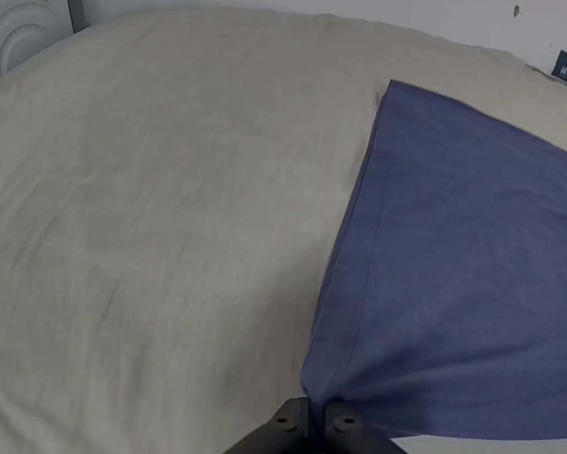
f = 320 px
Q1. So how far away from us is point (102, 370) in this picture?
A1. 14.7 cm or so.

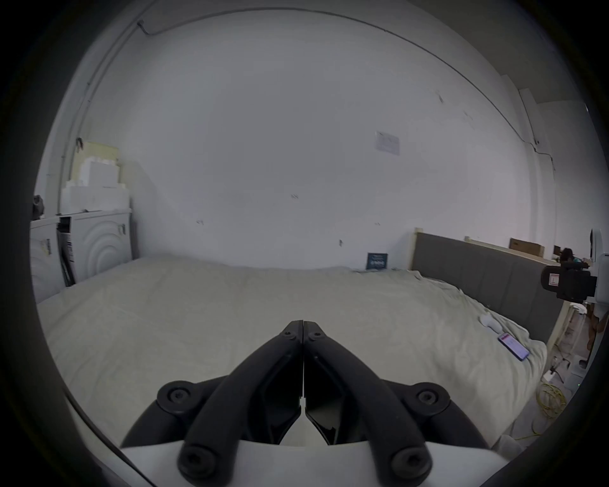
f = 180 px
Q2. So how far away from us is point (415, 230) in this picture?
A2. 120.9 cm or so.

